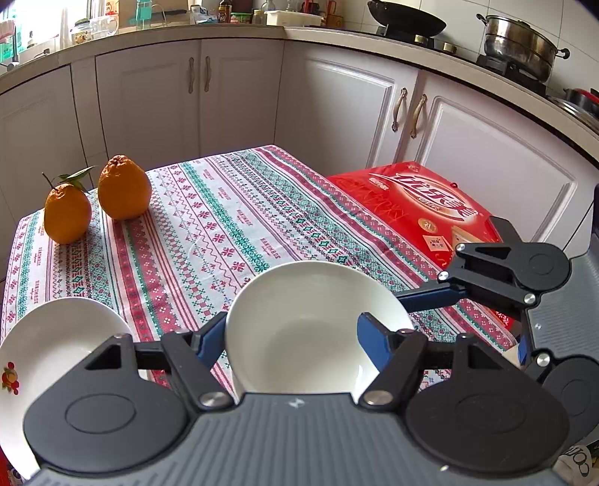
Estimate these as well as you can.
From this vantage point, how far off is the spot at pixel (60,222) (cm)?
approximately 26.9 centimetres
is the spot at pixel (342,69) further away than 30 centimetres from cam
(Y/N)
Y
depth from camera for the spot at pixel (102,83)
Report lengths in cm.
approximately 62.2 centimetres
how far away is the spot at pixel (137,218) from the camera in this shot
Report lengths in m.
approximately 0.359 metres
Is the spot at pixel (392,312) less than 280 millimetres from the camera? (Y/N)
Y
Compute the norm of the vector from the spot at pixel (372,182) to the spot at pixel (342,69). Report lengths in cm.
approximately 56.2 centimetres
